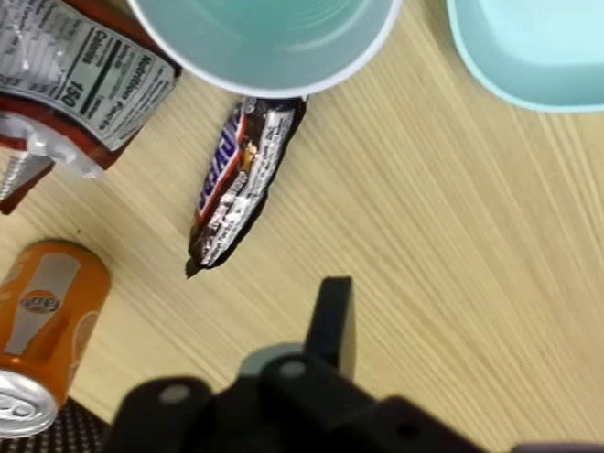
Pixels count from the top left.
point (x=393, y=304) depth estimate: 463 mm.
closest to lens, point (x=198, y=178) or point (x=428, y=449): Point (x=428, y=449).
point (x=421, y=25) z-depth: 346 mm.
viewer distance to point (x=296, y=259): 442 mm.
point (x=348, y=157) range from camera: 395 mm.
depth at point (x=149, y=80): 337 mm.
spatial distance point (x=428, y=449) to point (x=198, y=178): 339 mm.
